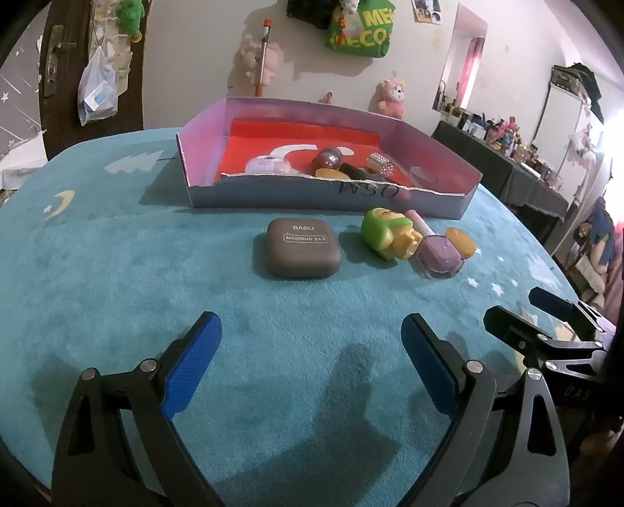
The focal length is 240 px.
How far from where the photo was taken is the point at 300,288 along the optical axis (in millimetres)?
152

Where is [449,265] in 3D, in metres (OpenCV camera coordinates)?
(0.113, 0.013, 0.172)

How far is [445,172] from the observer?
0.936ft

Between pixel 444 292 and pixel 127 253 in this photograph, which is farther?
pixel 444 292

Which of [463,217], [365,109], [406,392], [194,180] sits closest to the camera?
[406,392]

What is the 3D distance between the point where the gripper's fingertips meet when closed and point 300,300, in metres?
0.015

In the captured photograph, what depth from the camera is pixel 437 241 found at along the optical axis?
0.606 feet

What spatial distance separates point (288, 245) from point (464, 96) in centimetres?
178.8

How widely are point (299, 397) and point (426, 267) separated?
0.144m

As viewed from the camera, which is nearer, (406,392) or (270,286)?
(406,392)

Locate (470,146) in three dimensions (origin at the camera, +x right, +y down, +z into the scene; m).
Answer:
(0.906, -0.580, 1.051)

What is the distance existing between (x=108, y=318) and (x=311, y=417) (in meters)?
0.130

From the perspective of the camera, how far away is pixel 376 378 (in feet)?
0.368

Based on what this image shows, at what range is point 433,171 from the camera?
1.022 ft

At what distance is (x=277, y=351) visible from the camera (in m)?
0.117

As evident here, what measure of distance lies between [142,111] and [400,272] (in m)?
1.525

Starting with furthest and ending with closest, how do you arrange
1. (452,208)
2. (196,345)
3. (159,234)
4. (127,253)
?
(452,208), (159,234), (127,253), (196,345)

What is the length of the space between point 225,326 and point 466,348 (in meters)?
0.157

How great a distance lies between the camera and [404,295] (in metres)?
0.161

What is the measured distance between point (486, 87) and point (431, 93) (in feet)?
1.760

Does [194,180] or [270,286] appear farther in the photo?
[194,180]

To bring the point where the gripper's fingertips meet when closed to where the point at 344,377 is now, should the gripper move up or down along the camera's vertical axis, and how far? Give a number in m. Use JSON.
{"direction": "down", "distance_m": 0.032}

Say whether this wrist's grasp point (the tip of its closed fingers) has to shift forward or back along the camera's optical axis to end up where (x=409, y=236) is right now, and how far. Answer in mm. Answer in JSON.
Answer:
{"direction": "forward", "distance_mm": 31}

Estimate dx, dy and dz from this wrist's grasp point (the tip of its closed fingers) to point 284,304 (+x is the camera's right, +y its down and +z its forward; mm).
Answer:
(-15, -1, 10)

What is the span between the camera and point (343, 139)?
0.378m

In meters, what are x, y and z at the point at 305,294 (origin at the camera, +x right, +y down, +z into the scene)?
(-0.003, 0.028, 0.149)

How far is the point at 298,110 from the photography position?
0.342 metres
